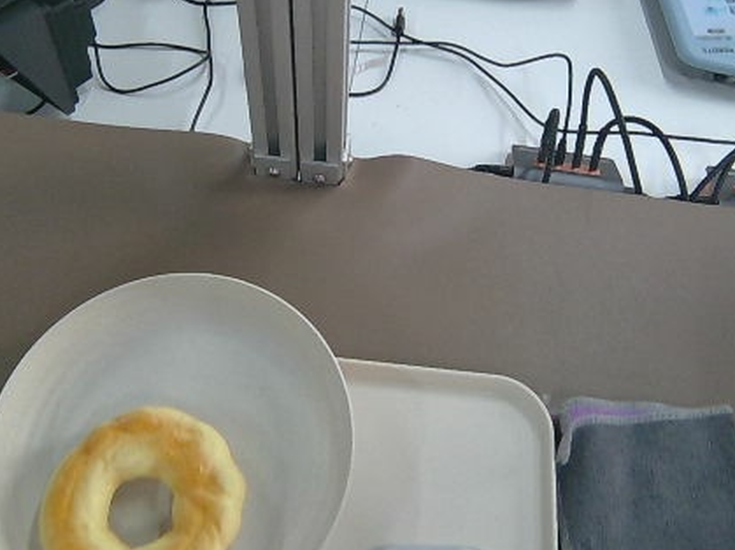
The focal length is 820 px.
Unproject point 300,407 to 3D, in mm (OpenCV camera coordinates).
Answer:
(-38, 76, 478)

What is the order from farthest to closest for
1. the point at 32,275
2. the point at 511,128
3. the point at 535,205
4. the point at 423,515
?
the point at 511,128 > the point at 535,205 > the point at 32,275 > the point at 423,515

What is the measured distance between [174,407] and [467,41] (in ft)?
1.626

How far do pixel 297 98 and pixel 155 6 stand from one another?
15.25 inches

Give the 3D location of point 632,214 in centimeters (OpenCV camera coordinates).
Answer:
(18.9, -4.3, 57.7)

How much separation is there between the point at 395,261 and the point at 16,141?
28.9 centimetres

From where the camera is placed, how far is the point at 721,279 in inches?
21.80

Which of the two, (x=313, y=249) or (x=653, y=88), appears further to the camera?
(x=653, y=88)

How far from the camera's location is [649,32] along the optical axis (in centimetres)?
82.1

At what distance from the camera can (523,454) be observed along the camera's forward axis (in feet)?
1.590

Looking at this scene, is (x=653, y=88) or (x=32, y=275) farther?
(x=653, y=88)

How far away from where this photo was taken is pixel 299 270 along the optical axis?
54.3 centimetres

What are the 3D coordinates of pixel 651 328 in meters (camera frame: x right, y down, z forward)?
(0.185, 0.035, 0.532)

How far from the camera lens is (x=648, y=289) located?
0.547m

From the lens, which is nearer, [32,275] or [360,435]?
[360,435]

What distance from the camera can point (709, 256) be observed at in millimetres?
562

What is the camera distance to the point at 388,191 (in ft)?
1.889

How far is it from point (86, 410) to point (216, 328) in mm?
86

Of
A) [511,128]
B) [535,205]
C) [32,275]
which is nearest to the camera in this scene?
[32,275]

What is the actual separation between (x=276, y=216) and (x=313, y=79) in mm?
110

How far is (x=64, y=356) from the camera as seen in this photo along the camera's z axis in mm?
480

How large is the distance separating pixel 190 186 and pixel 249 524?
23.9cm

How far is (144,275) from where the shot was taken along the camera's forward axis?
1.764ft
